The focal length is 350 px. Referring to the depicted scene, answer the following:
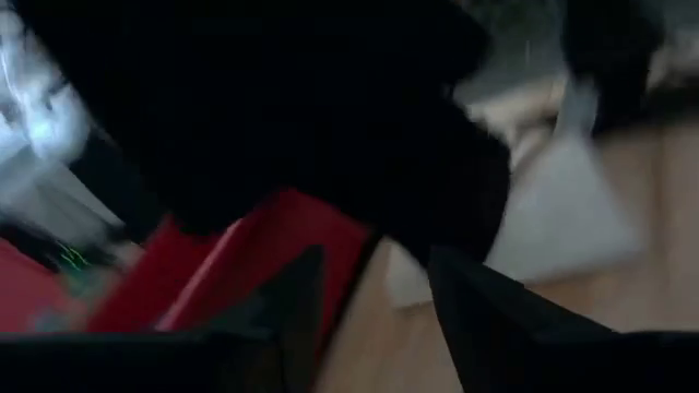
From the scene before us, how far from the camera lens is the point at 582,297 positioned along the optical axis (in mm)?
360

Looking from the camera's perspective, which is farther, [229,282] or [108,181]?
[108,181]

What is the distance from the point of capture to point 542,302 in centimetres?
6.8

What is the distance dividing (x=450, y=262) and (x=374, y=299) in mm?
480

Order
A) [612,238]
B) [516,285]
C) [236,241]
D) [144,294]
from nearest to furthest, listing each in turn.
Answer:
[516,285], [612,238], [236,241], [144,294]

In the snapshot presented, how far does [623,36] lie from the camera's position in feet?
1.24

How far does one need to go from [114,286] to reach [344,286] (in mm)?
445

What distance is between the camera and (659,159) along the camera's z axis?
0.41m

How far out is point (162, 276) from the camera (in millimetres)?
713

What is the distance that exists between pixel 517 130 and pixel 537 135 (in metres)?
0.05

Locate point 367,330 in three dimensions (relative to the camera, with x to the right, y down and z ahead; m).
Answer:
(0.023, 0.191, 0.516)

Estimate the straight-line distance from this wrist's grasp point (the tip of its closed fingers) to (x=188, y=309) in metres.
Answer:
0.33

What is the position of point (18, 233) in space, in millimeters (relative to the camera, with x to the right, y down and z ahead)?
(-3239, 326, 3391)

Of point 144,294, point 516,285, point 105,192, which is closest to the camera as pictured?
point 516,285

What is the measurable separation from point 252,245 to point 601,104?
19.04 inches

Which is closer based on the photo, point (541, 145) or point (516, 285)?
point (516, 285)

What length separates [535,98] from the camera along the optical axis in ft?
2.04

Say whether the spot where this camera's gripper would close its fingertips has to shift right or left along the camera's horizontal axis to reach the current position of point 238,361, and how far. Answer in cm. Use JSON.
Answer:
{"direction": "left", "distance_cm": 2.4}

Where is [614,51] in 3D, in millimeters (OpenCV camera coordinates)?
(291, -164, 388)

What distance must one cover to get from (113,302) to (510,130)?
30.23 inches

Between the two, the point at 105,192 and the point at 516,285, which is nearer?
the point at 516,285

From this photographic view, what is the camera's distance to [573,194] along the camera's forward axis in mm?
410

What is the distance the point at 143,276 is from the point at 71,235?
4.10 m

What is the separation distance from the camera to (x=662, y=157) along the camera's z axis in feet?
1.35

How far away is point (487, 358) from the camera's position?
74 mm

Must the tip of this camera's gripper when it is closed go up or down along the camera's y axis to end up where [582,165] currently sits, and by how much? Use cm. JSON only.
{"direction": "up", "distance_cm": 6.1}

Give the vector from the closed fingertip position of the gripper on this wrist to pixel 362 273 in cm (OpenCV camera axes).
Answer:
(0.7, 10.9, 50.4)
